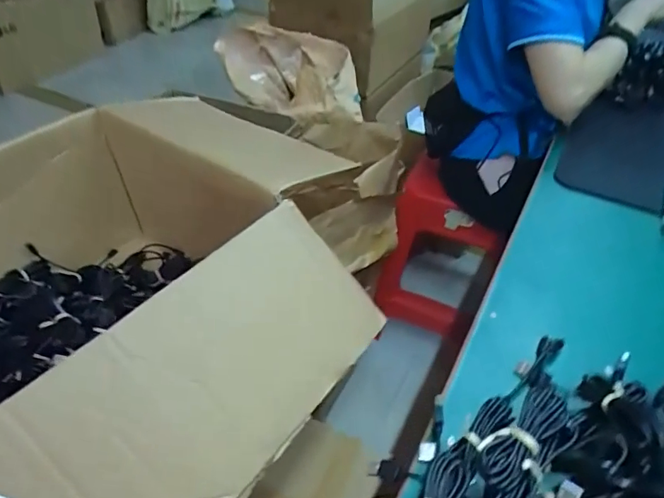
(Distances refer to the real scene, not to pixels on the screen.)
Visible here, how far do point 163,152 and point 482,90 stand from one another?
0.60 meters

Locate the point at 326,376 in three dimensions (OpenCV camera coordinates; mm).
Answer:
(-5, 132, 513)

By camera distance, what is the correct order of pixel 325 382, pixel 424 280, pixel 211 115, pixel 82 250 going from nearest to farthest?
1. pixel 325 382
2. pixel 211 115
3. pixel 82 250
4. pixel 424 280

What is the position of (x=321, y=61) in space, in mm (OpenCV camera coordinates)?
(-29, -552, 1461)

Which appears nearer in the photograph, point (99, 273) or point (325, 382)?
point (325, 382)

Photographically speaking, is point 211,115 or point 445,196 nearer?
point 211,115

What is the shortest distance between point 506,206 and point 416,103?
1.03 m

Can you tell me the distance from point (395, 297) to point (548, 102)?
64.0cm

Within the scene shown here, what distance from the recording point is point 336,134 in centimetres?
103.1

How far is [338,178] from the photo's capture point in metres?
1.07

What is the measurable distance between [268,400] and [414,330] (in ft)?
2.83

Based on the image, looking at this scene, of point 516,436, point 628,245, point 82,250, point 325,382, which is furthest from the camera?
point 82,250

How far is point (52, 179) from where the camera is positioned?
93.1 centimetres

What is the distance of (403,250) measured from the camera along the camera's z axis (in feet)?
3.93

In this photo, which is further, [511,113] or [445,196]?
[445,196]

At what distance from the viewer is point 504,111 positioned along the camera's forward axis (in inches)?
36.84

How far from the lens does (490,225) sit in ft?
3.46

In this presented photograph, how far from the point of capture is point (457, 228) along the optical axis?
3.686 feet

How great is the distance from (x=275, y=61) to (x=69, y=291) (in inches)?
38.50

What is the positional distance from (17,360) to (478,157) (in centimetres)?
85.3

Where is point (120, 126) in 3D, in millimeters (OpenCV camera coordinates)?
(-333, -193, 782)

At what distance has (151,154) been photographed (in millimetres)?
802

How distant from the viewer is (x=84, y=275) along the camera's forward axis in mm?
759
